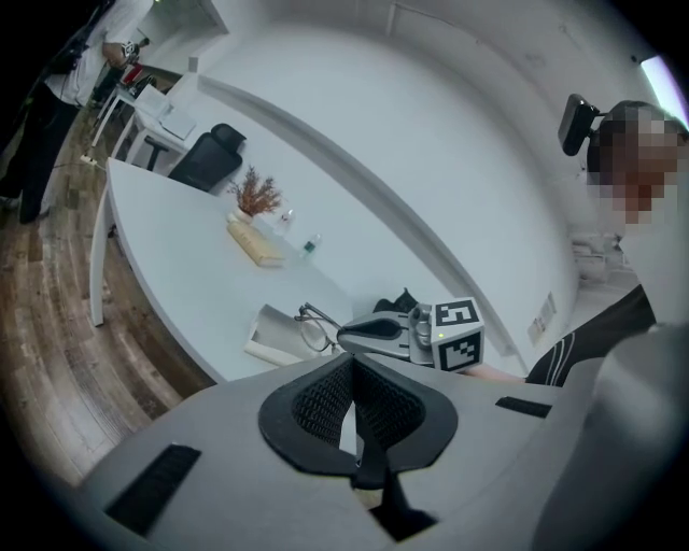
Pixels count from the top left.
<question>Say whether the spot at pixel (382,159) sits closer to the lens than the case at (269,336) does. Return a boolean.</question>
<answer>False</answer>
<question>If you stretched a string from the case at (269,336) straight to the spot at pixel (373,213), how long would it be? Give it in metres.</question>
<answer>About 1.044 metres.</answer>
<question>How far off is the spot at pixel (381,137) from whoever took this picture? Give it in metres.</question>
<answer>About 0.901 metres.</answer>
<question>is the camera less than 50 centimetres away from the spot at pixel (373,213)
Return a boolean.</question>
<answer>False</answer>
